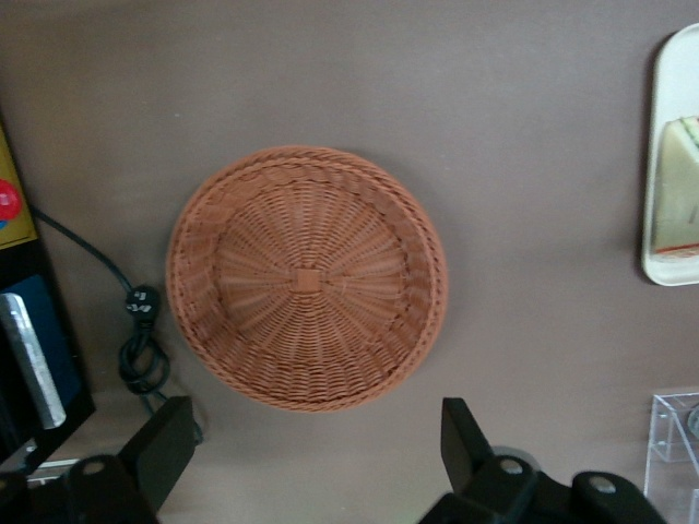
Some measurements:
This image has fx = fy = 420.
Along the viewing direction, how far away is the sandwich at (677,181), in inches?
16.7 in
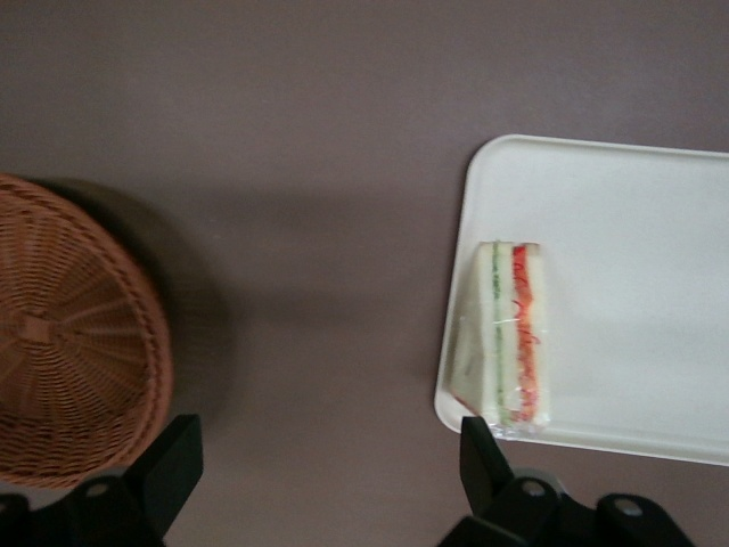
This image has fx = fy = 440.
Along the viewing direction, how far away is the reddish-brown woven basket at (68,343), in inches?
16.0 in
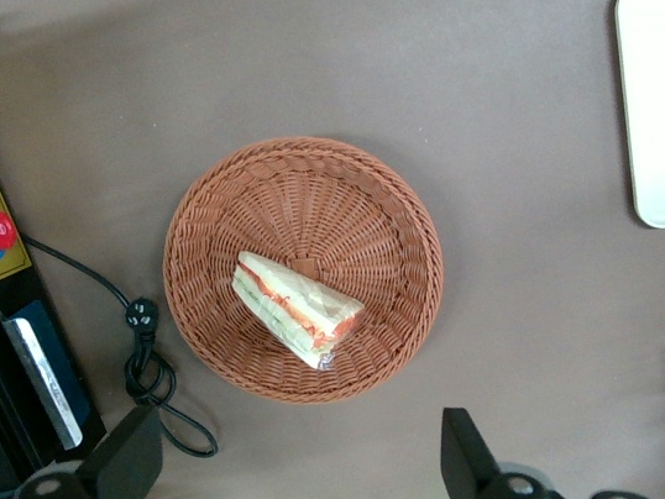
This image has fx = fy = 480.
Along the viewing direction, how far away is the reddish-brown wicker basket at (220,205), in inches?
20.3 in
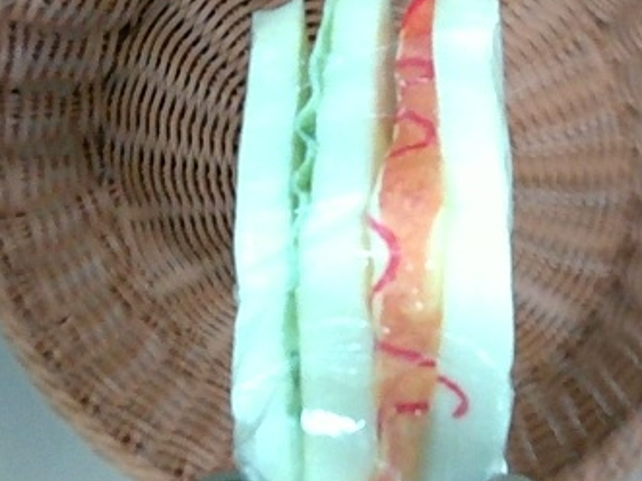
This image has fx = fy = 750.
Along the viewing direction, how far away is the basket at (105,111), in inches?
12.6 in
